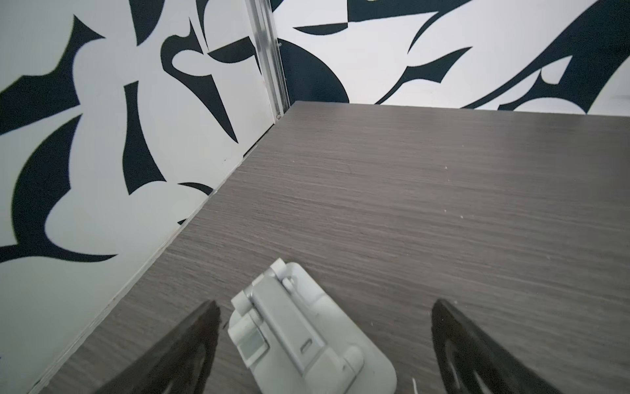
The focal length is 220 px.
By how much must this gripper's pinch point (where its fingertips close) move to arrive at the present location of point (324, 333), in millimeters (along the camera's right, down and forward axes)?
(2, 39, 51)

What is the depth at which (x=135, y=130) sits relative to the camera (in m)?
0.252

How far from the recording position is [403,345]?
0.149m

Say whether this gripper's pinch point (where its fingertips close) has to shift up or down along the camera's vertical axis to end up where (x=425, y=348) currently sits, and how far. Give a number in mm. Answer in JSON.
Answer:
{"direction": "down", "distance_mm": 49}

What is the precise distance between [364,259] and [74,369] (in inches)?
9.08

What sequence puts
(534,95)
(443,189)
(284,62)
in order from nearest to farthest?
(443,189), (534,95), (284,62)

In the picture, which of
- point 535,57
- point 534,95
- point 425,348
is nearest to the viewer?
point 425,348

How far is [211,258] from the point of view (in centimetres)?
21.4

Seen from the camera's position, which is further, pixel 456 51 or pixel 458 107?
pixel 458 107

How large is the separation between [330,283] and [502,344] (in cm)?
12.0

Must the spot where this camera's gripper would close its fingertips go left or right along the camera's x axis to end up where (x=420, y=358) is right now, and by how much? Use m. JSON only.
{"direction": "right", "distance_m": 0.064}

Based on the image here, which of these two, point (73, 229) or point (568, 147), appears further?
point (568, 147)

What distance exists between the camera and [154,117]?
269 millimetres

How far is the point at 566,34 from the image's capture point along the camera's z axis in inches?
12.00

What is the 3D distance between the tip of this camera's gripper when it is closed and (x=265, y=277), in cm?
8.5

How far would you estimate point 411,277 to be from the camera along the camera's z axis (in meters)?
0.180

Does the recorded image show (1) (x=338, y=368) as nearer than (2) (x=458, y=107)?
Yes

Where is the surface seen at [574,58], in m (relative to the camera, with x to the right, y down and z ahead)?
(0.363, -0.176, 0.316)

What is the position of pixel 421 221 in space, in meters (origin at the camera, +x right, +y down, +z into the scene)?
(0.098, 0.030, 0.218)

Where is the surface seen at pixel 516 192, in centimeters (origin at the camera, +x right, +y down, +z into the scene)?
(20.4, 0.5, 23.1)

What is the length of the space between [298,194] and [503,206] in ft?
0.706

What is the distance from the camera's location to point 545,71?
1.095 feet

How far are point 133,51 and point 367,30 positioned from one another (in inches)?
13.22

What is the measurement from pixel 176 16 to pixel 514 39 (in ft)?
1.546

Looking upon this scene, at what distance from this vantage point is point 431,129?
0.332 meters

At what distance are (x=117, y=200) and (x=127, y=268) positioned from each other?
3.12 inches

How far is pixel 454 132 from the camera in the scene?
1.051ft
